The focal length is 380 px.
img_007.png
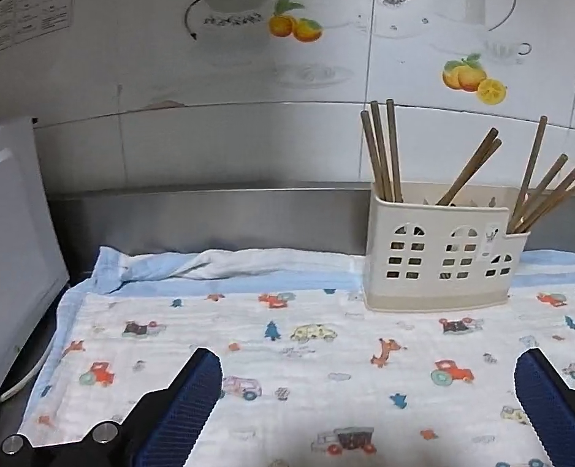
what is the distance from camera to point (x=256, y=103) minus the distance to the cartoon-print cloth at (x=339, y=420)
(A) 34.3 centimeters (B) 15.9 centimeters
B
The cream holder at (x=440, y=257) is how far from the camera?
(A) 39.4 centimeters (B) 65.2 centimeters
A
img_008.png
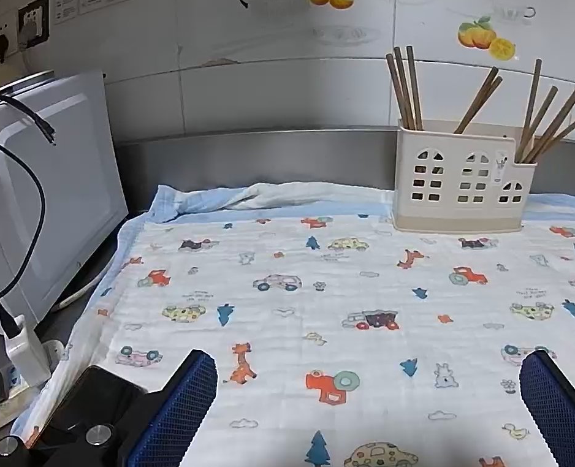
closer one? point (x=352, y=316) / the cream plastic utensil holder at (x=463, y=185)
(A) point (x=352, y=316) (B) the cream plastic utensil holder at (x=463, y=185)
A
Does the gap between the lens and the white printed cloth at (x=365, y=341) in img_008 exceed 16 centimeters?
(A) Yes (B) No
A
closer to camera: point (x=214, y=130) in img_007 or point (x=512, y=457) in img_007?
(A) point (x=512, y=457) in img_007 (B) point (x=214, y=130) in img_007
A
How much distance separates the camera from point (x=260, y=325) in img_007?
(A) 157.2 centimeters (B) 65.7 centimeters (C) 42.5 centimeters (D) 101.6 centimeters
C
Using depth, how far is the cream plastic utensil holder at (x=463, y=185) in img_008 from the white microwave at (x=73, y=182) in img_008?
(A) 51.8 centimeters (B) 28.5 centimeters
A
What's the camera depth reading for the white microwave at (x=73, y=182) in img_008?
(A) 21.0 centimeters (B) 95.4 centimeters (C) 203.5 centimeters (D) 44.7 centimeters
D
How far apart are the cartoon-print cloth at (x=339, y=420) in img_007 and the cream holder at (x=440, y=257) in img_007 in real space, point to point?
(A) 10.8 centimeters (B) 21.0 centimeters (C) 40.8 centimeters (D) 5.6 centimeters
B
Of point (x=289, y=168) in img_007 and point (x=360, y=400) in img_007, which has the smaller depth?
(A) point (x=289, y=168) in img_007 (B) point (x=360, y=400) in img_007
B
